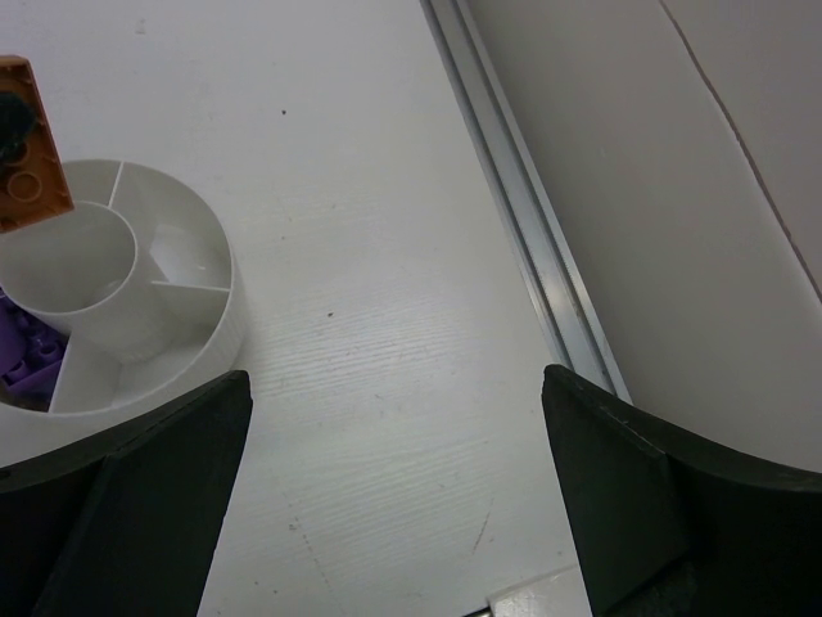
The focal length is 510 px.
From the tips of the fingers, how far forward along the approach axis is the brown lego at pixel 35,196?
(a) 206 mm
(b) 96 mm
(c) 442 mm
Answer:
(b) 96 mm
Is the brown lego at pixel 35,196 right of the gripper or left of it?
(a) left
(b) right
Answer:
(a) left
